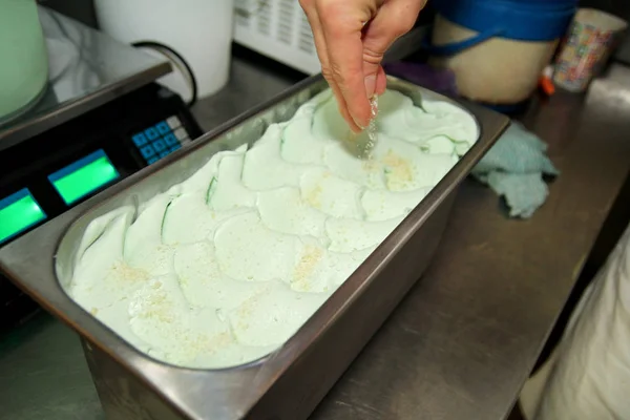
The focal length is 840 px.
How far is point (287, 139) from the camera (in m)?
0.835
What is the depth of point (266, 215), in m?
0.773
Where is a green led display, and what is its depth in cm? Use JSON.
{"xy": [83, 176], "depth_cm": 80.7}
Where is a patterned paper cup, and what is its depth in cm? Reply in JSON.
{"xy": [587, 48], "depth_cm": 118.8}
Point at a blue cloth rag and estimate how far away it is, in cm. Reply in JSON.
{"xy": [518, 170], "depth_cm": 100.5}
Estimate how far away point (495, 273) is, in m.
0.910
